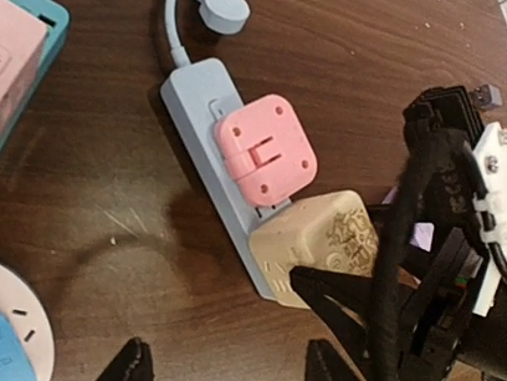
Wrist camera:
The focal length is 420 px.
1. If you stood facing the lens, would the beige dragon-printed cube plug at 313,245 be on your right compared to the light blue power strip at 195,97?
No
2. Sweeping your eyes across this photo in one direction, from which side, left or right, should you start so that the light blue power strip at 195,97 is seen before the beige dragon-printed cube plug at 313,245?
Left
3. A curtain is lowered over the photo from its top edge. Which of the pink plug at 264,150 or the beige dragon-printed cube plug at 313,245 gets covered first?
The pink plug
